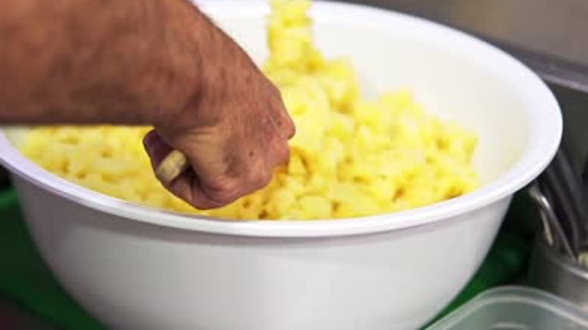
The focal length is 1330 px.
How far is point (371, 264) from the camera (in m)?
0.897
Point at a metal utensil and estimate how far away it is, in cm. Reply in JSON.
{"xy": [566, 198], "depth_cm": 105.9}
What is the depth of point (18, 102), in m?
0.691
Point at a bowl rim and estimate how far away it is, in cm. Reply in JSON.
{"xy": [327, 228], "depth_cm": 86.4}
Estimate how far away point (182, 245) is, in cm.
88.6
